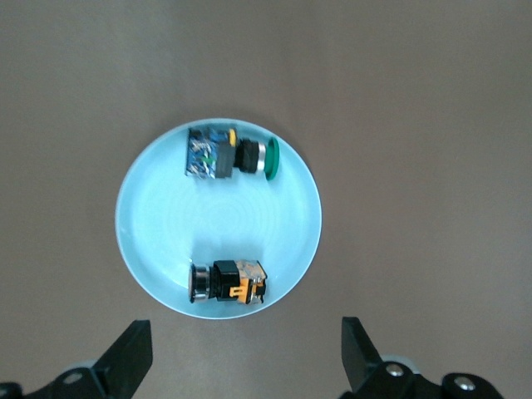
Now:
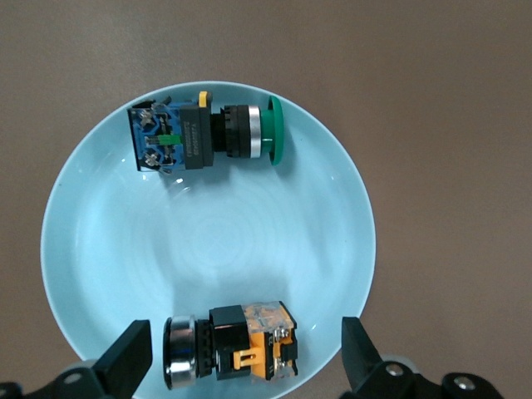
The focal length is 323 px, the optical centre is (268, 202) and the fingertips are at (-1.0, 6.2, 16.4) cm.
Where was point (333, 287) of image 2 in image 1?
[291, 255]
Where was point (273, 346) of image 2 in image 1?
[252, 286]
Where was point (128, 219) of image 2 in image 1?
[169, 199]
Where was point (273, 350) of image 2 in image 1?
[252, 288]
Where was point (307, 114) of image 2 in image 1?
[294, 151]
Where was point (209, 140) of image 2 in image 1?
[231, 163]
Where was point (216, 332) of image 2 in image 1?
[221, 276]
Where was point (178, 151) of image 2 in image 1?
[212, 167]
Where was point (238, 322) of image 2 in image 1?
[234, 271]
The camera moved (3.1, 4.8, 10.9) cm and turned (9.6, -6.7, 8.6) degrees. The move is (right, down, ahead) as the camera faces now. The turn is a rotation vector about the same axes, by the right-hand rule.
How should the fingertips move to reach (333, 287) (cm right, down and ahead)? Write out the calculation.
Same point in image 1: (291, 255)
Lens distortion: small
Corrected for the turn = (291, 255) rotated by (-9.6, 6.7, -8.6) degrees = (344, 307)
Disparity in y = 307 - 287 = 20 px
Pixels from centre = 307 - 202 = 105 px
Depth = (focal length * move down - pixels from centre * move ahead) / disparity = (323 * 4.8 - 105 * 10.9) / 20 = (1550.4 - 1144.5) / 20 = 405.9 / 20 = 20.3 cm
Right of the camera = (x - centre x) * depth / focal length = (333 - 268) * 20.3 / 323 = 4.1 cm
Down from the camera = (y - centre y) * depth / focal length = (287 - 202) * 20.3 / 323 = 5.3 cm
From the fingertips = (right, down, depth) - fingertips = (4.1, 5.3, 20.3) - (-1.0, 6.2, 16.4) = (5.1, -0.9, 3.9) cm
Between the fingers? no
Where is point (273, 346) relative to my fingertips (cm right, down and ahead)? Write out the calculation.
Same point in image 1: (252, 286)
Lens distortion: small
Corrected for the turn = (252, 286) rotated by (-9.6, 6.7, -8.6) degrees = (308, 346)
Disparity in x = 308 - 273 = 35 px
Pixels from centre = 308 - 268 = 40 px
Depth = (focal length * move right - pixels from centre * move ahead) / disparity = (323 * 3.1 - 40 * 10.9) / 35 = (1001.3 - 436) / 35 = 565.3 / 35 = 16.2 cm
Right of the camera = (x - centre x) * depth / focal length = (273 - 268) * 16.2 / 323 = 0.3 cm
Down from the camera = (y - centre y) * depth / focal length = (346 - 202) * 16.2 / 323 = 7.2 cm
From the fingertips = (right, down, depth) - fingertips = (0.3, 7.2, 16.2) - (-1.0, 6.2, 16.4) = (1.3, 1.0, -0.2) cm
Between the fingers? yes
